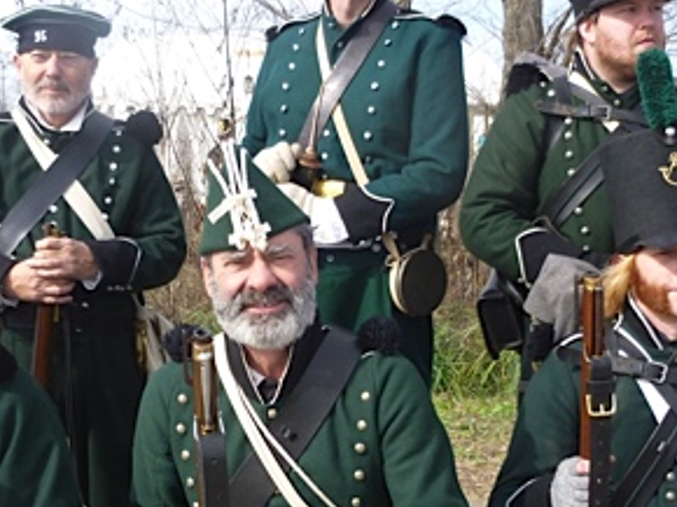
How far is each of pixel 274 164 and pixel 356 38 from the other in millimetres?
681

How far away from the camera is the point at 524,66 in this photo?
3975mm

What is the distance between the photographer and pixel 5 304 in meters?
3.70

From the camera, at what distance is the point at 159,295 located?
28.9 feet

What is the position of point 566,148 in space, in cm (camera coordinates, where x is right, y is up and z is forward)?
(79, 36, 379)

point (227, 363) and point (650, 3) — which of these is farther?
point (650, 3)

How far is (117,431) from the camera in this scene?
3.98 meters

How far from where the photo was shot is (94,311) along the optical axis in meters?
3.87

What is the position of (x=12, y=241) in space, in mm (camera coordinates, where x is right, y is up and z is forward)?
(-1130, 39, 3792)

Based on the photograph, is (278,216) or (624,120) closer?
(278,216)

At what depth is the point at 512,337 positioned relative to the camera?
13.5ft

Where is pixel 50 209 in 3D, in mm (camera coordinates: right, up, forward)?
(-1001, 153, 3800)

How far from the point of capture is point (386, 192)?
3.76 m

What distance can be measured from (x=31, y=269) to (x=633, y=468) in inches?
78.7

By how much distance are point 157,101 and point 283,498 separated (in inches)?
277

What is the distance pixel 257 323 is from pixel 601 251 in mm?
1463

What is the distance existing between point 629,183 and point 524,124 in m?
0.86

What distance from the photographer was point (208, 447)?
2.39m

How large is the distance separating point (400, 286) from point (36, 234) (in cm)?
127

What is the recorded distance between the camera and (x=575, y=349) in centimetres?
310

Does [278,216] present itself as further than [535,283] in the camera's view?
No
